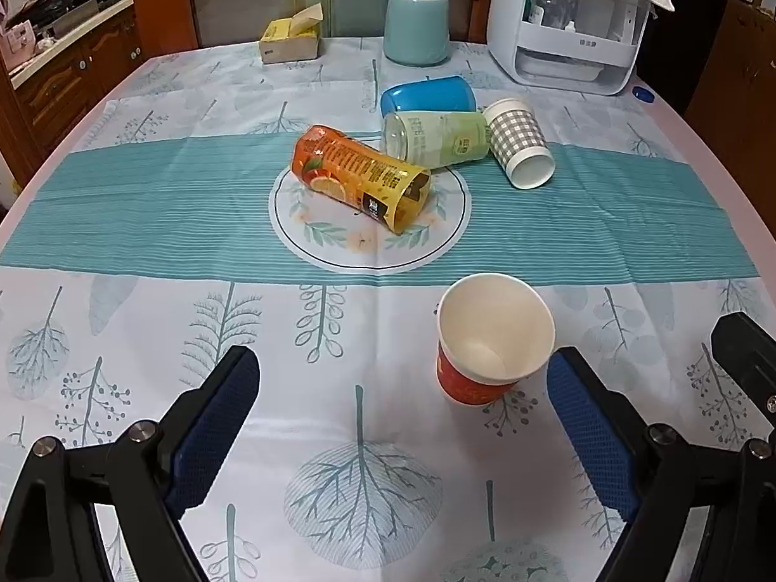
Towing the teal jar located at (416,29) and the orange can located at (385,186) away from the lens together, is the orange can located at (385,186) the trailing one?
Yes
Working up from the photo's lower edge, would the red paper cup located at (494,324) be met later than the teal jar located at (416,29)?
No
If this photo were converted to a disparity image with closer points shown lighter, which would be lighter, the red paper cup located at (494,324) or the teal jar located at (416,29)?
The red paper cup
